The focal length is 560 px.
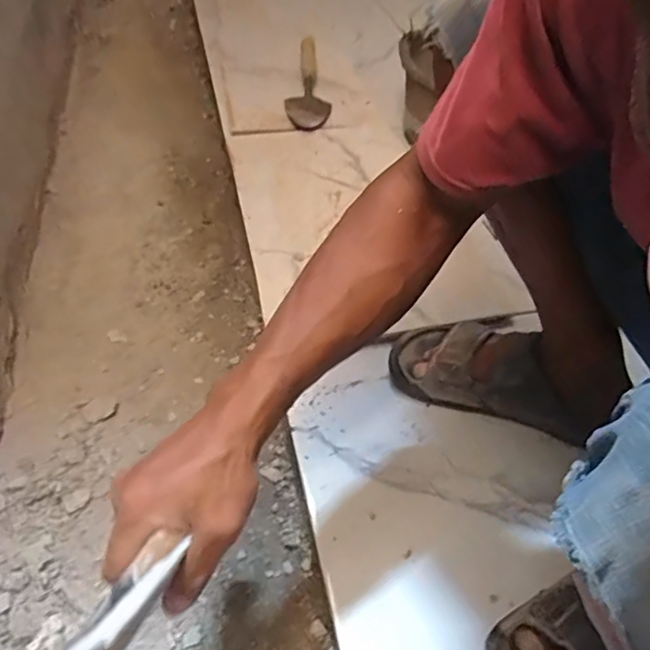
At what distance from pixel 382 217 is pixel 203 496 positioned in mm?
220

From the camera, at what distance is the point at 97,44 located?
4.471ft

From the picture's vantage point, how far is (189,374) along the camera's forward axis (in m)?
0.684

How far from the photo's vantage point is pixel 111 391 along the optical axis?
25.74 inches

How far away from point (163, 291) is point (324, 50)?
2.964 ft

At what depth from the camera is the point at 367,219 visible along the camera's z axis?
15.97 inches

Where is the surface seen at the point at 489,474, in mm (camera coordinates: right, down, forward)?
(171, 155, 579)

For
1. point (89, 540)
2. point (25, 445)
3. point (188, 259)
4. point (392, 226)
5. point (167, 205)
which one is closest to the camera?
point (392, 226)

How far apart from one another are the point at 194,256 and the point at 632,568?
0.746m

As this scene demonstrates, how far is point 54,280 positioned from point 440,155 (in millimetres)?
606

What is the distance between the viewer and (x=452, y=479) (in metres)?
0.576

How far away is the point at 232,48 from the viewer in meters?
1.299

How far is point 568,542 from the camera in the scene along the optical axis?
0.191 metres

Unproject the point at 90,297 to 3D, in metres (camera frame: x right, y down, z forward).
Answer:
(-0.319, -0.038, 0.763)

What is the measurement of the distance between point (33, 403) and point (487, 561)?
0.510 m

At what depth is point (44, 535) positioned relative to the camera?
53.0 centimetres

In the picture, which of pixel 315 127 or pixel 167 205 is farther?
pixel 315 127

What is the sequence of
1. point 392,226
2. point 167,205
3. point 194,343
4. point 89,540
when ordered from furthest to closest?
point 167,205, point 194,343, point 89,540, point 392,226

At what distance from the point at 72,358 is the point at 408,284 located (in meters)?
0.466

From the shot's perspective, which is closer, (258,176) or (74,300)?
(74,300)

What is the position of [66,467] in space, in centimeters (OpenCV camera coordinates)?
(-27.0, 14.9, 58.3)

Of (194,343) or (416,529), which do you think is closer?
(416,529)

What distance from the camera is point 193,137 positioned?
108.6 centimetres
